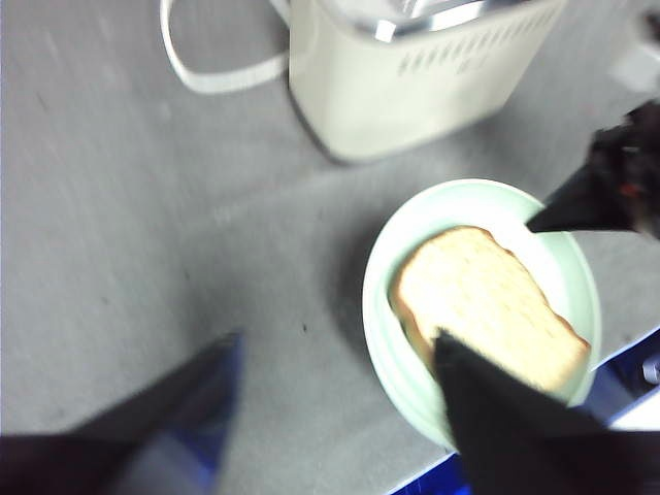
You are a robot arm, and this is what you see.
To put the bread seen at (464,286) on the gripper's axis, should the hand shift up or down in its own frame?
down
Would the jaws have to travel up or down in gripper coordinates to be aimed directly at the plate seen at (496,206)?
down
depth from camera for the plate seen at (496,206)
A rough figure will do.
approx. 15 inches
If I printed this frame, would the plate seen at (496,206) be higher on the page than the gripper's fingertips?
yes
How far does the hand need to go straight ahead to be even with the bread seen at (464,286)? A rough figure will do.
approx. 8 inches
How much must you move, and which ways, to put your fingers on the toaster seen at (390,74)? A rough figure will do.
2 inches to the right, 3 inches up and 12 inches forward
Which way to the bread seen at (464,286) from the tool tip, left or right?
right
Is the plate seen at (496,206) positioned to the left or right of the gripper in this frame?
right
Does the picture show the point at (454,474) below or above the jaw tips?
below
